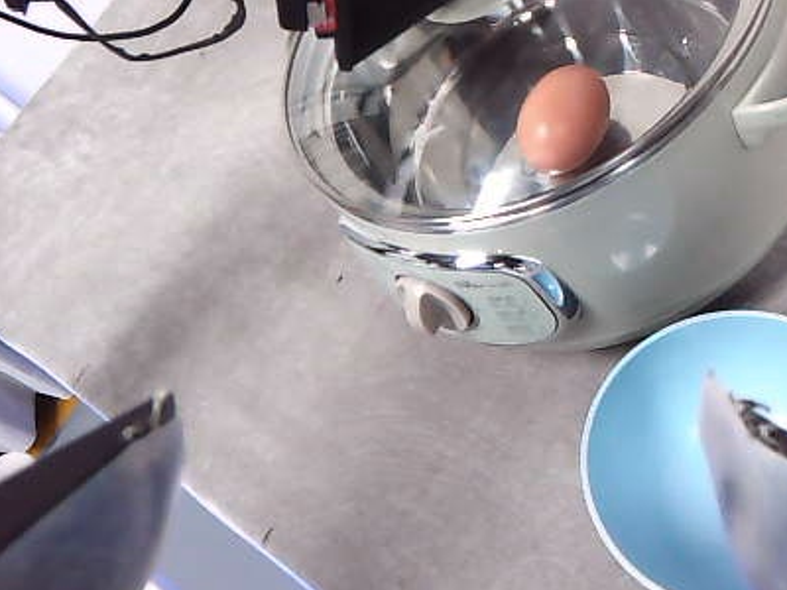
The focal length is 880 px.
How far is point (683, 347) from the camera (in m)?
0.371
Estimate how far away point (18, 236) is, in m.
0.738
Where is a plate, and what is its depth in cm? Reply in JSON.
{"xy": [660, 455], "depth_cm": 38.1}
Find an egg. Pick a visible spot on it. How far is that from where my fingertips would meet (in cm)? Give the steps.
Where the fingertips would meet: at (447, 416), depth: about 13.4 cm
Egg: at (565, 117), depth: about 41.8 cm
Ahead = object depth - fingertip depth = 41.8 - 13.4 = 28.4 cm
Right of the fingertips: about 5.5 cm
Down from the fingertips: about -8.7 cm
Straight-line distance = sqrt(ahead^2 + right^2 + down^2) = sqrt(28.4^2 + 5.5^2 + (-8.7)^2) = 30.2 cm
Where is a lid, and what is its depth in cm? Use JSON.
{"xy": [542, 12], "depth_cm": 46.9}
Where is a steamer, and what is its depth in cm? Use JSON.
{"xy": [591, 229], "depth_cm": 33.9}
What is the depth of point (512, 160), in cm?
48.8
